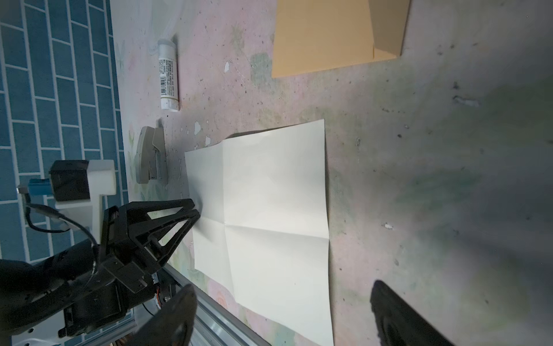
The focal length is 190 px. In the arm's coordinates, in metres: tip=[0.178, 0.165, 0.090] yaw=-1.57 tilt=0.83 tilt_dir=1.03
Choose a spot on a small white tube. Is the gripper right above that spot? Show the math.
Small white tube: at (168, 48)
Spot straight below the gripper: (348, 243)
Error right in the picture ≈ -0.281 m
Error up in the picture ≈ 0.228 m
Picture right, in the arm's axes = (cos(yaw), sin(yaw)) = (cos(-1.57), sin(-1.57)) = (0.001, -1.000)
Picture up, in the arm's axes = (-sin(yaw), cos(yaw)) = (1.000, 0.001)
Move = error right × picture right + error up × picture up = -0.281 × (0.001, -1.000) + 0.228 × (1.000, 0.001) = (0.228, 0.281) m
Goal = tip + move = (0.178, 0.165) + (0.228, 0.281) = (0.406, 0.446) m
Distance to move = √(0.228² + 0.281²) = 0.362 m
Lined up (within 0.02 m)? 0.362 ≥ 0.02, so no
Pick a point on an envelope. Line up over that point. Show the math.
Envelope: at (329, 34)
Spot straight below the gripper: (348, 243)
Error right in the picture ≈ -0.016 m
Error up in the picture ≈ 0.150 m
Picture right, in the arm's axes = (cos(yaw), sin(yaw)) = (cos(-1.57), sin(-1.57)) = (0.001, -1.000)
Picture up, in the arm's axes = (-sin(yaw), cos(yaw)) = (1.000, 0.001)
Move = error right × picture right + error up × picture up = -0.016 × (0.001, -1.000) + 0.150 × (1.000, 0.001) = (0.150, 0.016) m
Goal = tip + move = (0.178, 0.165) + (0.150, 0.016) = (0.328, 0.181) m
Distance to move = √(0.150² + 0.016²) = 0.151 m
Already lined up (within 0.02 m)? 0.151 ≥ 0.02, so no
